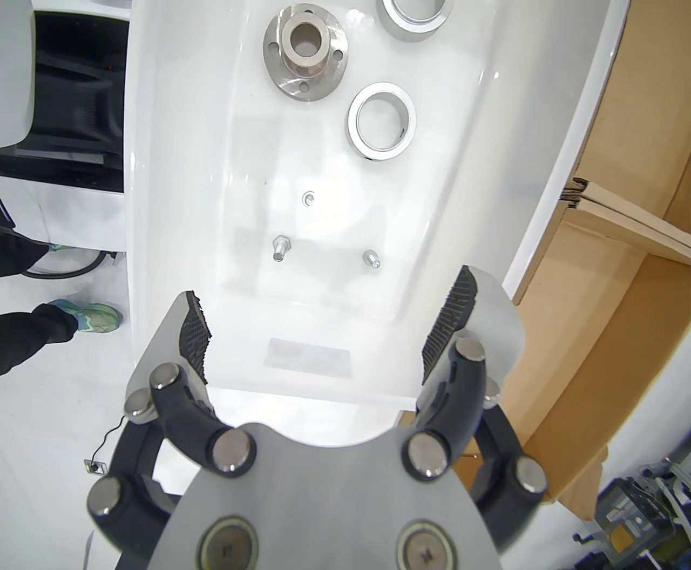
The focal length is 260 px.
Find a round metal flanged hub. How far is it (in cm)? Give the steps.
Pixel: (305, 44)
Opposite edges: (263, 52), (347, 52)
Size in the image = 347 - 263 = 84 px
True size ≈ 5.5 cm
Depth = focal length * true size / size in the image = 260 * 5.5 / 84 = 17.0 cm
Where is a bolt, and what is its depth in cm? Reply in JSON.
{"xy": [370, 258], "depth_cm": 21.5}
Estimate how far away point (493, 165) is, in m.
0.203
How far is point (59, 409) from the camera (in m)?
1.037
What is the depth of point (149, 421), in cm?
7.6
